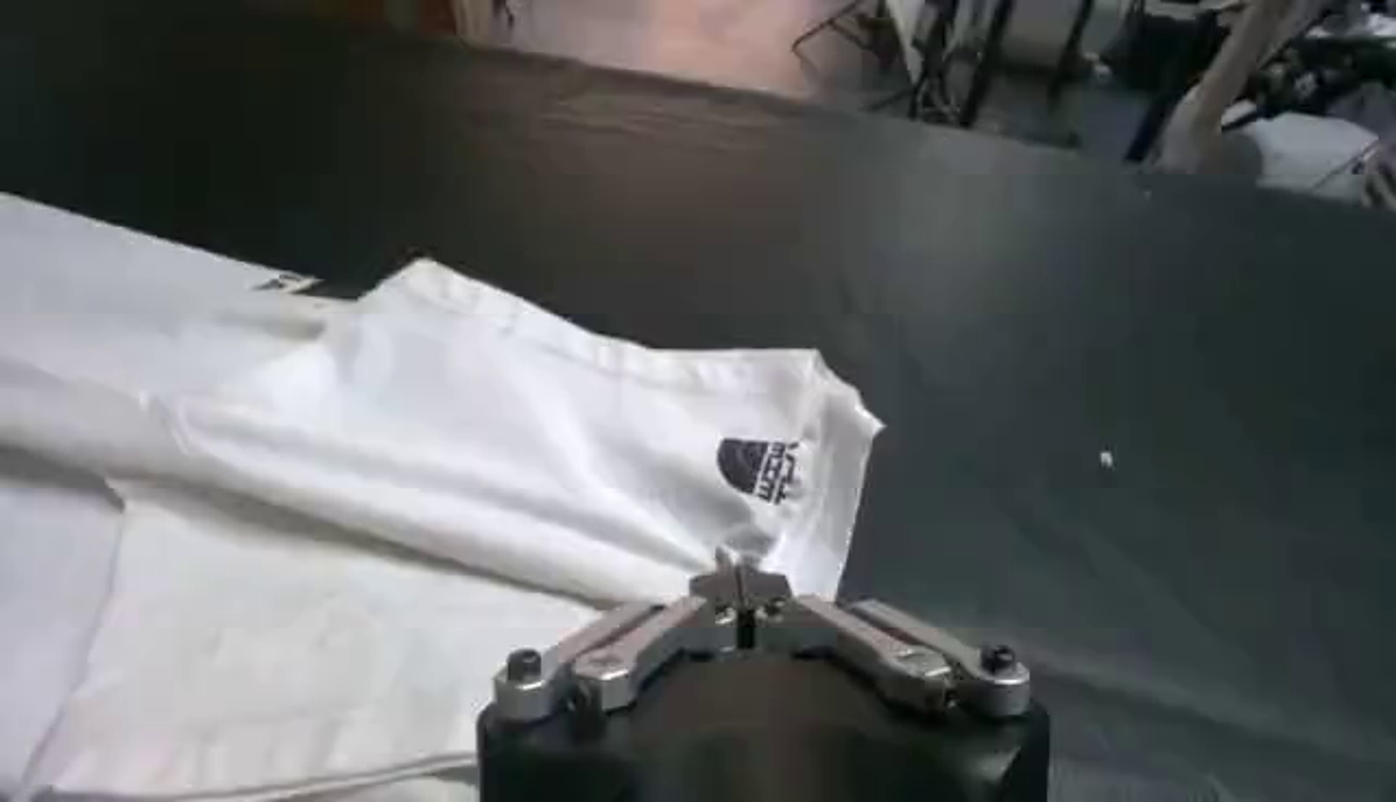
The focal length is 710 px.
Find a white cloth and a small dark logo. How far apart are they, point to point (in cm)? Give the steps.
White cloth: at (428, 469), depth ≈ 24.5 cm
Small dark logo: at (753, 460), depth ≈ 26.3 cm
Difference in the image plane ≈ 11.3 cm
Depth difference = 26.3 - 24.5 = 1.8 cm
Total distance = √(difference in the image plane² + depth difference²) = √(11.3² + 1.8²) = 11.4 cm
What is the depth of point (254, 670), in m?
0.204
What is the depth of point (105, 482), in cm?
24.2
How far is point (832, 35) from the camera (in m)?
3.361
